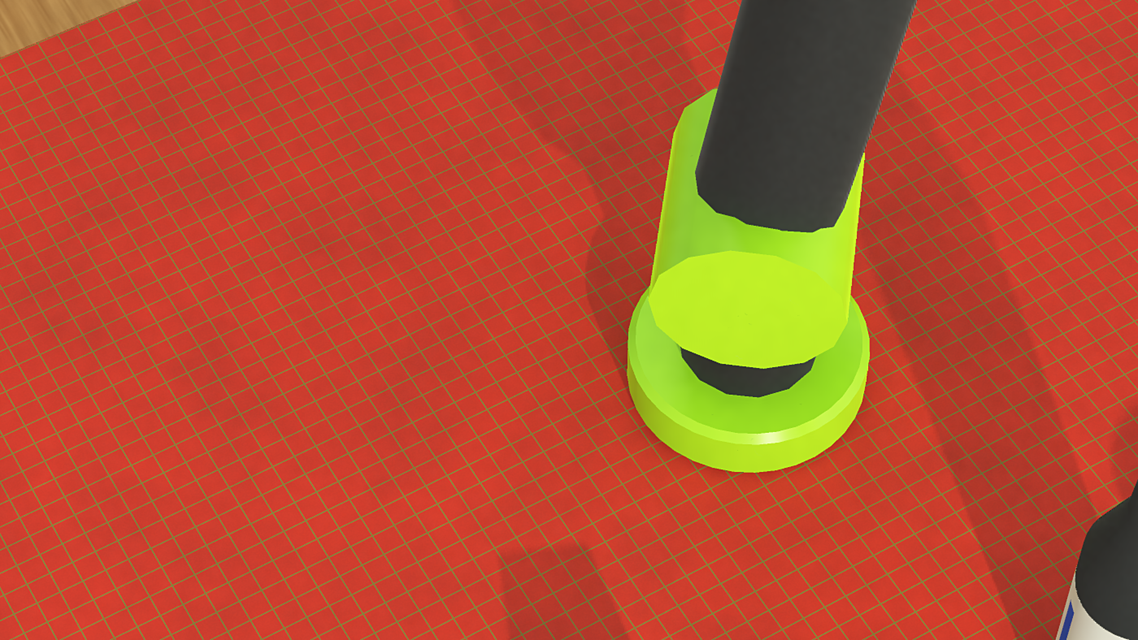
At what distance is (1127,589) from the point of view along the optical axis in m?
1.257

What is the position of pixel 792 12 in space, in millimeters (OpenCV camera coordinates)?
(97, -133, 1216)

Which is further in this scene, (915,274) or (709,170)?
(915,274)

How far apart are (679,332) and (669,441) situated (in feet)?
0.327

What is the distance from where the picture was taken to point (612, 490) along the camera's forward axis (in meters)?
1.463

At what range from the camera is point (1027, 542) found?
1444 mm

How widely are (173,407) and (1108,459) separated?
49.5 centimetres

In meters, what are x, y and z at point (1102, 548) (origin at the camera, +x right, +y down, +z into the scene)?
(0.240, 0.103, 1.263)

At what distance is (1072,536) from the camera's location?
144.6 cm

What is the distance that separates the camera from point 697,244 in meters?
1.339

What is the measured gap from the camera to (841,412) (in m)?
1.456

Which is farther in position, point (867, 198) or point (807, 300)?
point (867, 198)

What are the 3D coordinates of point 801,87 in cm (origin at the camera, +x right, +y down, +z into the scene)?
(10.4, -10.4, 124.8)

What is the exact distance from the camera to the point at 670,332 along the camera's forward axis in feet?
4.559

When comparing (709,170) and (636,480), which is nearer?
(709,170)

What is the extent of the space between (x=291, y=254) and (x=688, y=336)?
271 mm

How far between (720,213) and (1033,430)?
0.813 feet

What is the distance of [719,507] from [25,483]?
0.363 metres

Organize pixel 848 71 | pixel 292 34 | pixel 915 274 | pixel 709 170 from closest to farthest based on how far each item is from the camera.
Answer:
pixel 848 71 → pixel 709 170 → pixel 915 274 → pixel 292 34

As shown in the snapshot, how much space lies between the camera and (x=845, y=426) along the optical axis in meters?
1.475

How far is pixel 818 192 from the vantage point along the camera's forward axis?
1315 millimetres

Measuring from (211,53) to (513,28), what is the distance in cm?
17.7

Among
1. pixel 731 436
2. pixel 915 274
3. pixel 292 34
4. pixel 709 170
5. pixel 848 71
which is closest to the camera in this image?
pixel 848 71
